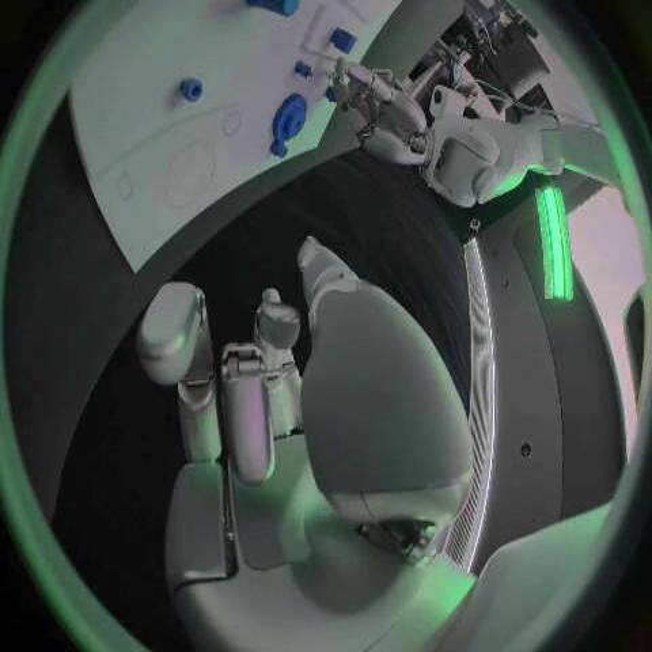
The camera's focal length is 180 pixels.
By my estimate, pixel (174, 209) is 14.7 cm from the camera.
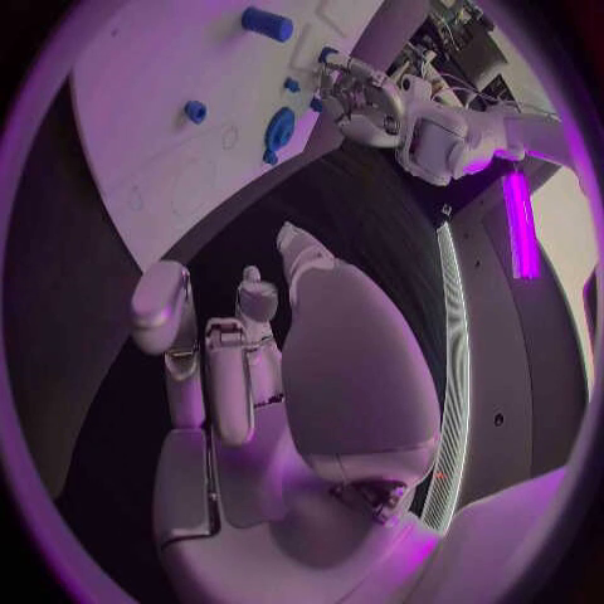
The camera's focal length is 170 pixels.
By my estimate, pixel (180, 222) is 17.3 cm from the camera.
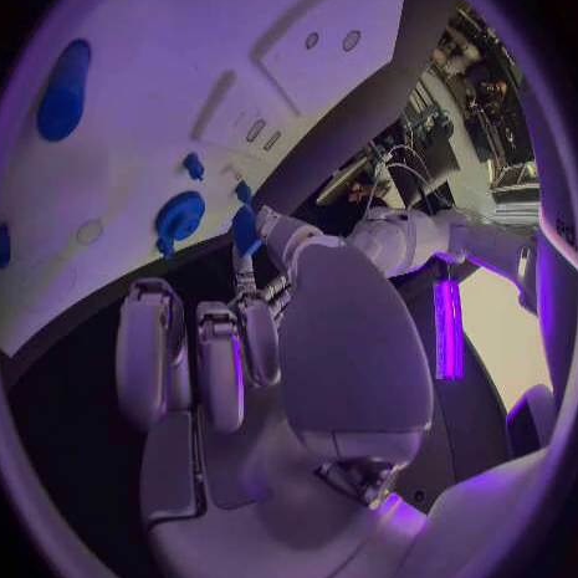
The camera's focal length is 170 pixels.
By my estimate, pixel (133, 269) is 16.3 cm from the camera.
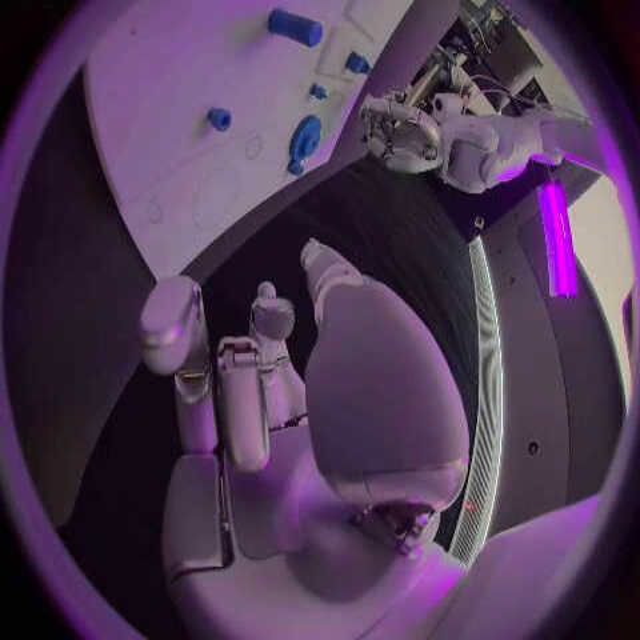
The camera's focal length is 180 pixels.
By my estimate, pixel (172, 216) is 12.4 cm from the camera.
